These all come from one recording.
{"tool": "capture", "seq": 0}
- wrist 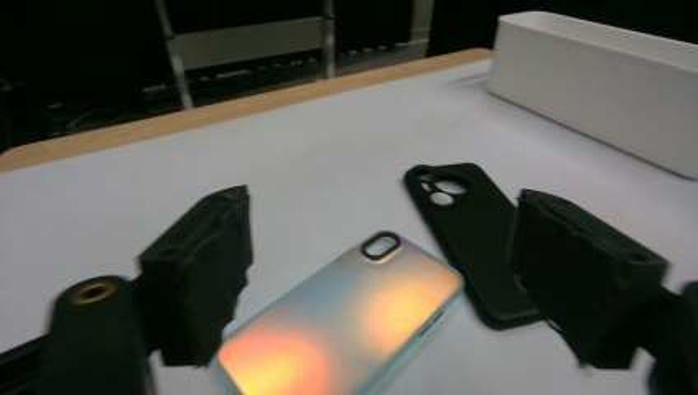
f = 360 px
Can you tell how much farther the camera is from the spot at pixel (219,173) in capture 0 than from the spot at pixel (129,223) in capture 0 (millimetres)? 54 mm
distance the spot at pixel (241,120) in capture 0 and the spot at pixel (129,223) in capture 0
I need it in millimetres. 180 mm
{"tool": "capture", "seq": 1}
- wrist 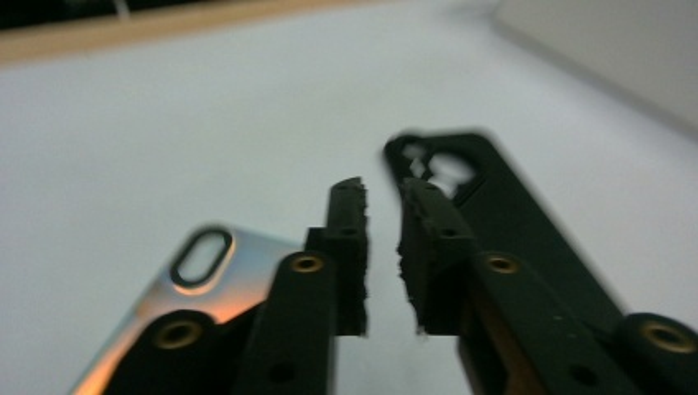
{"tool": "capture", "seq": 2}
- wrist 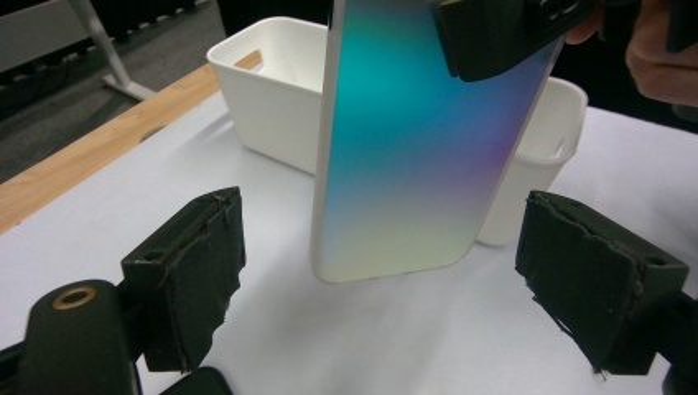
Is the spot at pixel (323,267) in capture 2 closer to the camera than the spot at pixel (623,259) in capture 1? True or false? True
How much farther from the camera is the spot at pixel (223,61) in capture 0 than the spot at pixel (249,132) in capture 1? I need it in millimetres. 1408 mm
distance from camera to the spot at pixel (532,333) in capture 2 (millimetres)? 227 mm
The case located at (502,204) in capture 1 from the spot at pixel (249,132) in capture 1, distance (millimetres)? 171 mm
